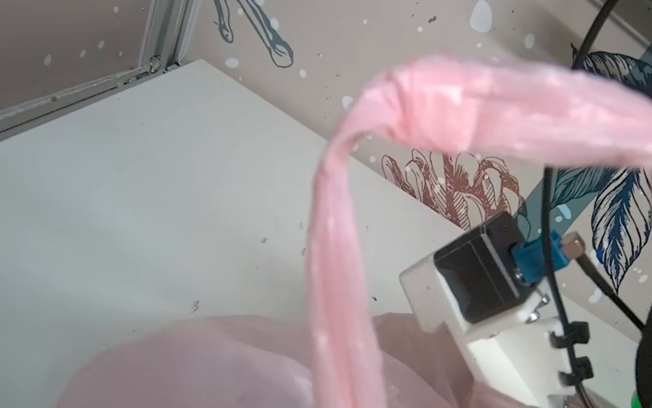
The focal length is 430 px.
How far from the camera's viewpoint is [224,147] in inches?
20.18

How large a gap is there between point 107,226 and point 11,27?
210 millimetres

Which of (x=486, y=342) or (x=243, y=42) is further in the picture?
(x=243, y=42)

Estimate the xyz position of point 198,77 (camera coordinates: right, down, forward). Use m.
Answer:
(-0.159, -0.148, 0.602)

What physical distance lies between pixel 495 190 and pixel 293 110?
32.5 centimetres

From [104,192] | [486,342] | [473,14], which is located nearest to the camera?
[486,342]

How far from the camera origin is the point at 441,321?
0.540 ft

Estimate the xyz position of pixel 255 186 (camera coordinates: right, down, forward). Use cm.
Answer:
(-7.3, -1.5, 48.3)

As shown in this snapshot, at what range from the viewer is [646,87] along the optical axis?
549mm

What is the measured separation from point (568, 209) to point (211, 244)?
533 millimetres

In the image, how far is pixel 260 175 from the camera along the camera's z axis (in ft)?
1.655

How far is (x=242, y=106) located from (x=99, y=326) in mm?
371

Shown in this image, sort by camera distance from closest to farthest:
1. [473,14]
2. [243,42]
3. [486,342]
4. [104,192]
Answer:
[486,342] → [104,192] → [473,14] → [243,42]

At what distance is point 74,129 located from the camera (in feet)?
1.376

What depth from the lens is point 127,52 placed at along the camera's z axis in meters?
0.618

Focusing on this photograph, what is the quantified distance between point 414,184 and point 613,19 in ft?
1.059

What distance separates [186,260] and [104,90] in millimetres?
308

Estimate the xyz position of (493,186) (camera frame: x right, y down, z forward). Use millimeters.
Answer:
(260, -24, 645)

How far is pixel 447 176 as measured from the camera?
0.655 metres

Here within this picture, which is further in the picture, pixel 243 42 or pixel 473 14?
pixel 243 42

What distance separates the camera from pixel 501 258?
15.7cm

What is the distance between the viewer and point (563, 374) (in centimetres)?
16.9
